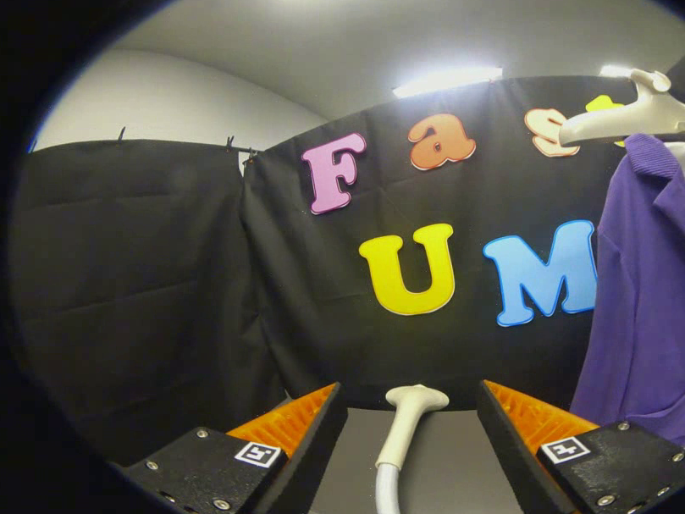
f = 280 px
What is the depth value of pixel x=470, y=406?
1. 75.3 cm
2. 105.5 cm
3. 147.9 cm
1
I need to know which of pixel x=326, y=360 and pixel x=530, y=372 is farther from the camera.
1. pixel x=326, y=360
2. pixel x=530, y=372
1
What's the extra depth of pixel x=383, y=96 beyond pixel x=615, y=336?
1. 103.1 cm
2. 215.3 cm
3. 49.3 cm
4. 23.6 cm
2
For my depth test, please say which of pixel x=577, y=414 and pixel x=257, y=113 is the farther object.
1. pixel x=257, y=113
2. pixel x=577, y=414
1
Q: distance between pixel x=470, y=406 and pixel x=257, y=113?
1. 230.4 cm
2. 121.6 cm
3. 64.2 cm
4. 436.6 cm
1
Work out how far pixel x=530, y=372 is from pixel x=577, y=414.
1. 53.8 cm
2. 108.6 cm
1
